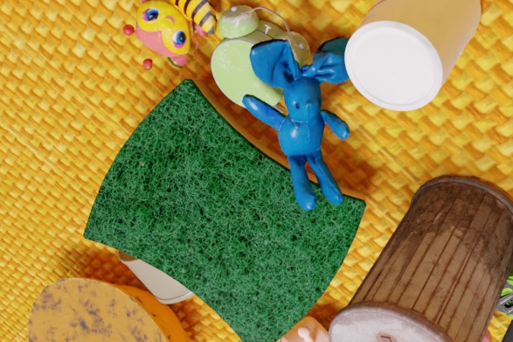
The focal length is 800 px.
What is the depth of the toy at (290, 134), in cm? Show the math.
Edge pixels: (292, 50), (295, 199)
Physical size ≈ 13.8 cm
Apparent size = √((295 - 292)² + (199 - 50)²) = 149 px
Distance = focal length × physical size / apparent size = 800 × 13.8 / 149 = 74.1 cm
